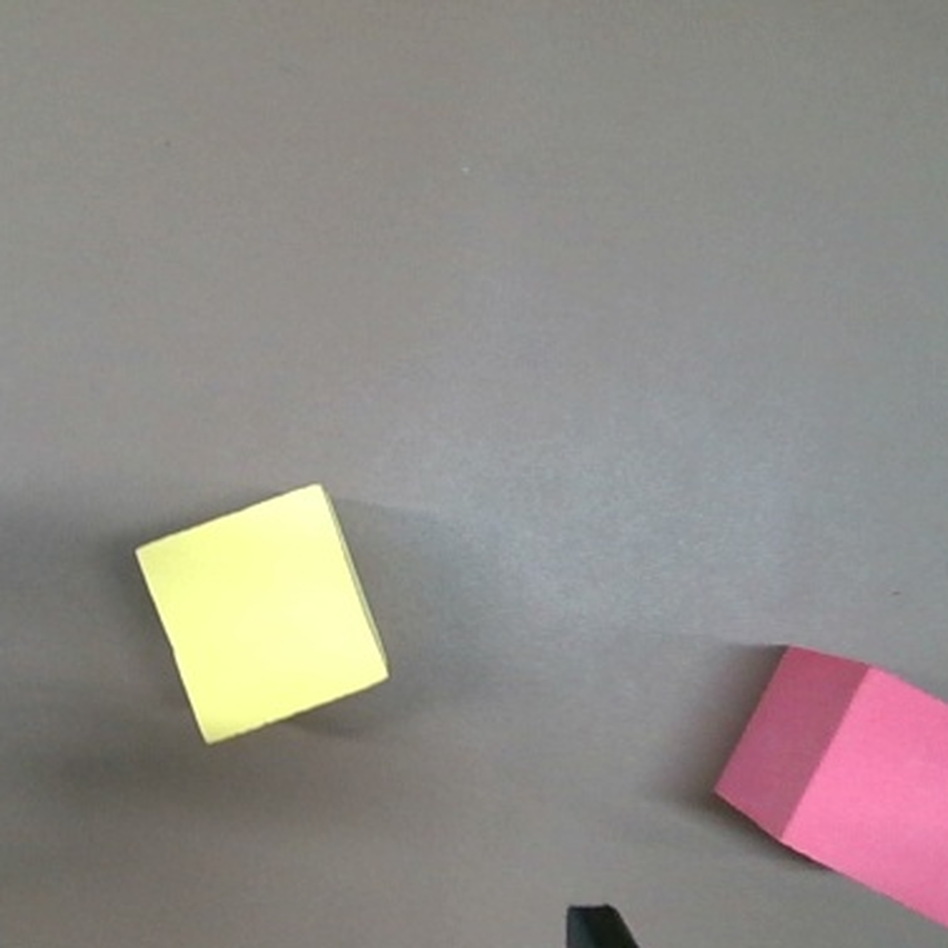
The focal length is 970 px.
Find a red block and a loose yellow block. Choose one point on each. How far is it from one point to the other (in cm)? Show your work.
Red block: at (881, 783), depth ~ 28.5 cm
Loose yellow block: at (262, 613), depth ~ 28.9 cm
Gap in the image plane ~ 19.0 cm
Depth gap = 28.9 - 28.5 = 0.4 cm
Total distance = sqrt(gap in the image plane**2 + depth gap**2) = sqrt(19.0**2 + 0.4**2) = 19.0 cm
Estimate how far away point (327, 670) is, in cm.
28.9
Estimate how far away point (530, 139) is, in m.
0.343
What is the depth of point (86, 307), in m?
0.349
